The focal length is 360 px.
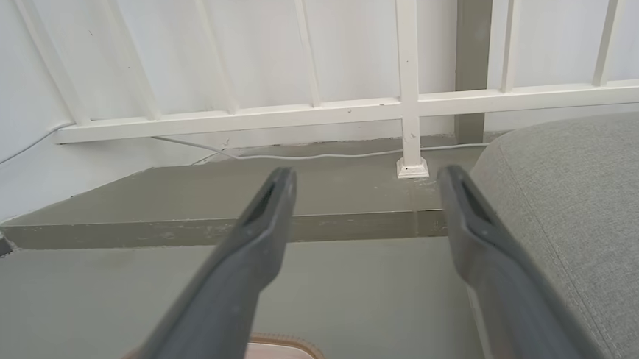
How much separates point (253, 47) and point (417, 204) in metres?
0.599

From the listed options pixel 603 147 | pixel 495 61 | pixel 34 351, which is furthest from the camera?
pixel 495 61

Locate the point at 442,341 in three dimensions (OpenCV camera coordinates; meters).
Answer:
(0.194, 0.255, 0.572)

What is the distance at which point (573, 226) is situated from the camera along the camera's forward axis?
0.293 meters

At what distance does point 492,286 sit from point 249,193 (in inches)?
33.25

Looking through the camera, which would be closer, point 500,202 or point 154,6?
point 500,202

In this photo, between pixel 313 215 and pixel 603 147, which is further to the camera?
pixel 313 215

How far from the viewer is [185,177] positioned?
1008 mm

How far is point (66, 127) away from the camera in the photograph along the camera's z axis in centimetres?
91.4

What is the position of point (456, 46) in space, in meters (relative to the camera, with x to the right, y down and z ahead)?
(0.339, -0.326, 0.837)

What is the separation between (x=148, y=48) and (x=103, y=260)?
21.38 inches

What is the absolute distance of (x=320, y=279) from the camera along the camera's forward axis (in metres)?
0.724

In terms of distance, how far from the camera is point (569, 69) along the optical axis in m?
0.835

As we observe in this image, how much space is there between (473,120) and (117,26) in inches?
34.20

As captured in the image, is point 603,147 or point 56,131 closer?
point 603,147

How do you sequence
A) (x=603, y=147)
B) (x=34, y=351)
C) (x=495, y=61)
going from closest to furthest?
(x=603, y=147)
(x=34, y=351)
(x=495, y=61)

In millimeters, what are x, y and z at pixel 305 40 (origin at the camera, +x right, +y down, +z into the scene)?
(-28, -282, 714)

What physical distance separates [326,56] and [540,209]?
73.7cm

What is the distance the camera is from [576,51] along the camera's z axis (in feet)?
2.643

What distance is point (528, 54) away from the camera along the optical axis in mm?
831

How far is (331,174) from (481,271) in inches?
32.55

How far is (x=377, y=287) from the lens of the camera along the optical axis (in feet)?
2.239

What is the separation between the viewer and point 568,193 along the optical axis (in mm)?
322
